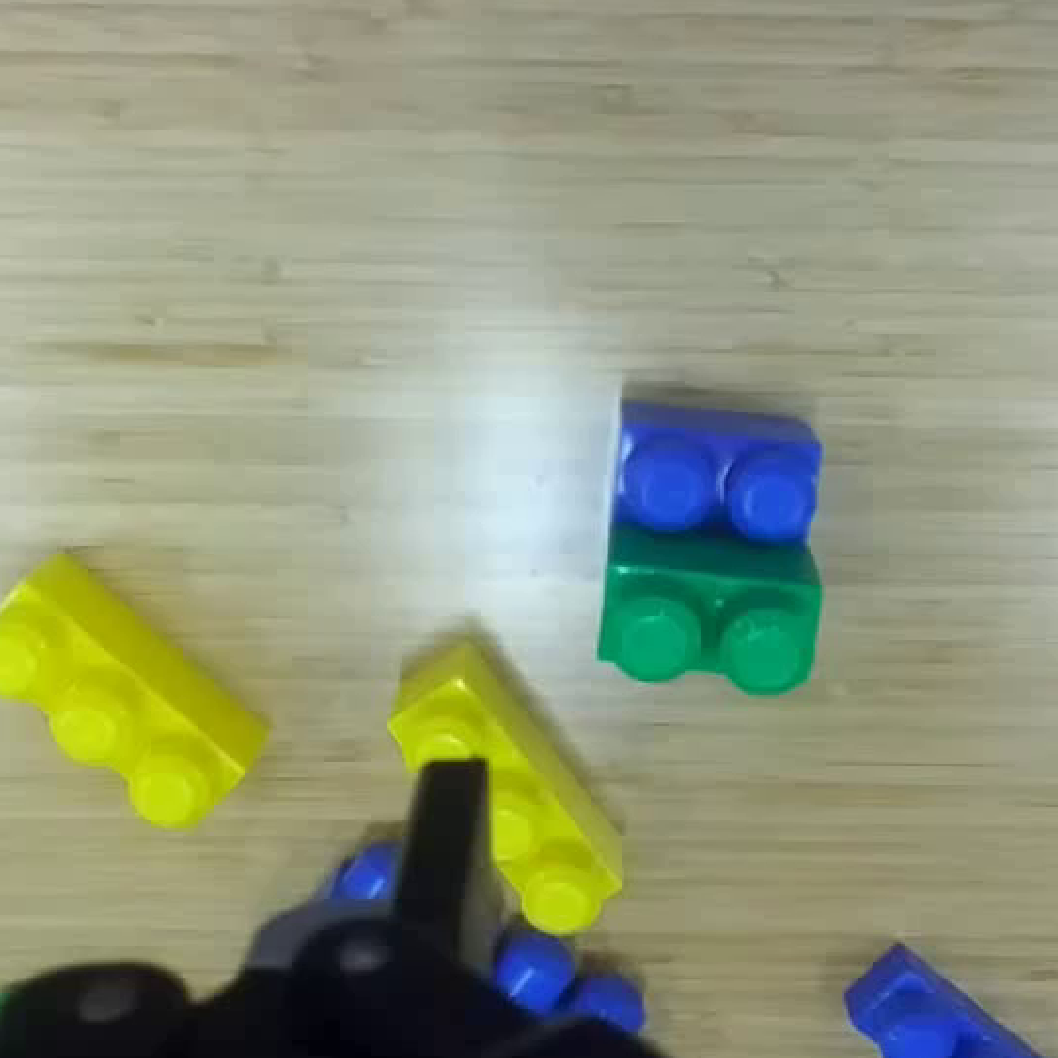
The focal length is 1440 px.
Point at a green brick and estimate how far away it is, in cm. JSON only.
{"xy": [713, 599], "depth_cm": 41.1}
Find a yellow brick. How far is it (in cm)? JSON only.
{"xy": [67, 654], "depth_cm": 46.0}
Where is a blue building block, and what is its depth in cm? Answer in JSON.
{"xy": [949, 1047], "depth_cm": 52.2}
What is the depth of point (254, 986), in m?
0.119
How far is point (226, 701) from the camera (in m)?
0.501
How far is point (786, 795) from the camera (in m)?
0.526
